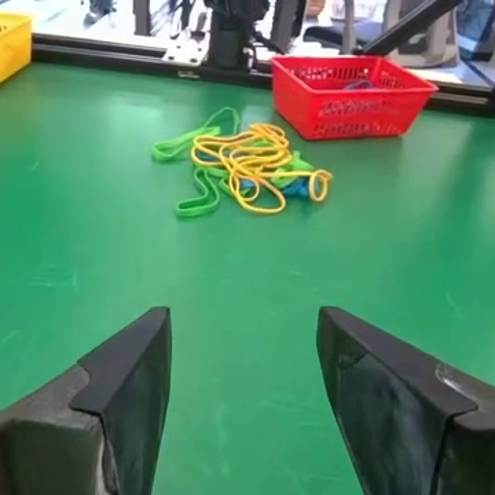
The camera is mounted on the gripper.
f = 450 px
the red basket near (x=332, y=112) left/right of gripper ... right
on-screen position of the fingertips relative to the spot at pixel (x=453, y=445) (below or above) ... above
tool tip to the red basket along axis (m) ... 0.369
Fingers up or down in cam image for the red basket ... up
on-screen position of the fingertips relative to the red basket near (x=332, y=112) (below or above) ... below
